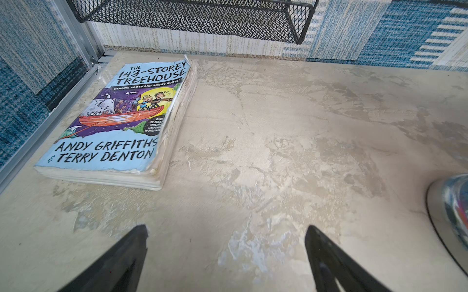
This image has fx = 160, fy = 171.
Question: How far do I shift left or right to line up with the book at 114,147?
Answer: Left by 4.5 in

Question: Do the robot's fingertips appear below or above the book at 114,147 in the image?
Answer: Below

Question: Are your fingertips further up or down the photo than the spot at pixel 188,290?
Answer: Up

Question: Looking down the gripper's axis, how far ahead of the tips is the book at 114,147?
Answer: Approx. 3.4 in

